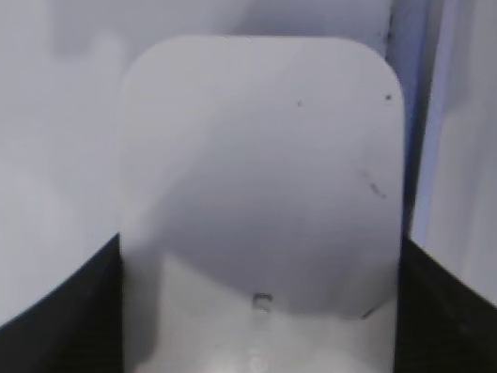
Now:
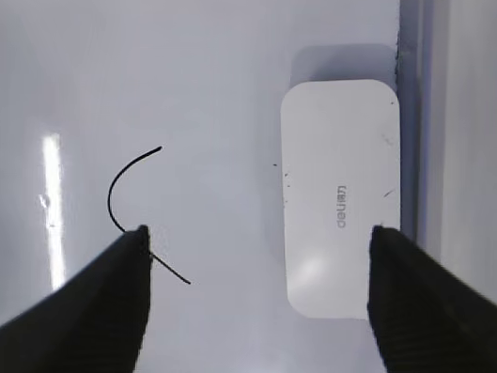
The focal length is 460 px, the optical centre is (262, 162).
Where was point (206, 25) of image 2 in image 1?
out of view
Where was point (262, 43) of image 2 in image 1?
out of view
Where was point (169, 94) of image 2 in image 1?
out of view
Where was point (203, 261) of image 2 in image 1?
hidden
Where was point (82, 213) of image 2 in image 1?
out of view
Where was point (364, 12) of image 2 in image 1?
out of view
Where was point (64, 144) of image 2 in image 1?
out of view
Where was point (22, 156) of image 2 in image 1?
out of view
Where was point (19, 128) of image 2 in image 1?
out of view
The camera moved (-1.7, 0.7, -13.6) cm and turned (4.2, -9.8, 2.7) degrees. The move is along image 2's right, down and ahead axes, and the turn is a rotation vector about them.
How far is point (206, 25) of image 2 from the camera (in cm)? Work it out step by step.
In image 1: out of view, so can't triangulate
Depth by eye: about 27.2 cm
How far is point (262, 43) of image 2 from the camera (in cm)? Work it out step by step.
In image 1: out of view, so can't triangulate
Depth by eye: about 26.9 cm
